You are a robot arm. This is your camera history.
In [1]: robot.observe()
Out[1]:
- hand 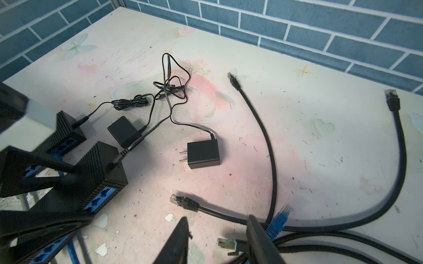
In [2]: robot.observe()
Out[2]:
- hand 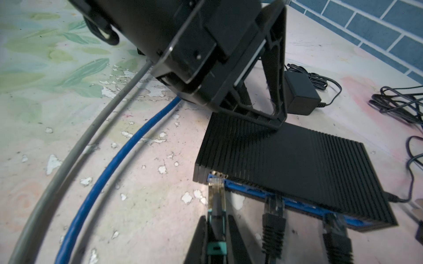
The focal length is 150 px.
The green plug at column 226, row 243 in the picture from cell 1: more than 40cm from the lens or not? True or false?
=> False.
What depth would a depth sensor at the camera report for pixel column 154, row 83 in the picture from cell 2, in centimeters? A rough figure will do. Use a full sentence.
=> Pixel column 154, row 83 in the picture from cell 2 is at a depth of 18cm.
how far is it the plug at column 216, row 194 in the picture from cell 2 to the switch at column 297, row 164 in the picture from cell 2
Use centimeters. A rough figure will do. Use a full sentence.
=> Measured point to point, the plug at column 216, row 194 in the picture from cell 2 and the switch at column 297, row 164 in the picture from cell 2 are 7cm apart.
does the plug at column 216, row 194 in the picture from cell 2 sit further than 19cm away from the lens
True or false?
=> False.
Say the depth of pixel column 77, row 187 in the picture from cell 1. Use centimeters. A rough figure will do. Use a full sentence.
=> Pixel column 77, row 187 in the picture from cell 1 has a depth from the camera of 18cm.
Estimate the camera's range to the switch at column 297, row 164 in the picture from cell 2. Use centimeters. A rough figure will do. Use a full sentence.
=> The depth of the switch at column 297, row 164 in the picture from cell 2 is 12cm.
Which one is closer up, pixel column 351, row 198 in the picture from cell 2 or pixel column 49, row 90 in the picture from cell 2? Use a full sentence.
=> Comparing pixel column 351, row 198 in the picture from cell 2 with pixel column 49, row 90 in the picture from cell 2, the nearer to the camera is pixel column 351, row 198 in the picture from cell 2.
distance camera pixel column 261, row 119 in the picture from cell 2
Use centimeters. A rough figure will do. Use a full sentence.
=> The distance from the camera to pixel column 261, row 119 in the picture from cell 2 comes out to 12cm.
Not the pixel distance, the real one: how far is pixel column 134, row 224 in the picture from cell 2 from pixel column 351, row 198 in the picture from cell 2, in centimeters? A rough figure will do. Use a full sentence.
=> The estimated distance from pixel column 351, row 198 in the picture from cell 2 to pixel column 134, row 224 in the picture from cell 2 is 15cm.
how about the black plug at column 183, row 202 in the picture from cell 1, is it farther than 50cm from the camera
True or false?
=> False.
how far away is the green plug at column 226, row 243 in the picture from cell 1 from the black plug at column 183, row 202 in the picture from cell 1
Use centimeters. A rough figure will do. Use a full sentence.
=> As the crow flies, the black plug at column 183, row 202 in the picture from cell 1 to the green plug at column 226, row 243 in the picture from cell 1 is 7cm.
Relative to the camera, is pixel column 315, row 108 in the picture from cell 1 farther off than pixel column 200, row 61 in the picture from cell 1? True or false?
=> False.
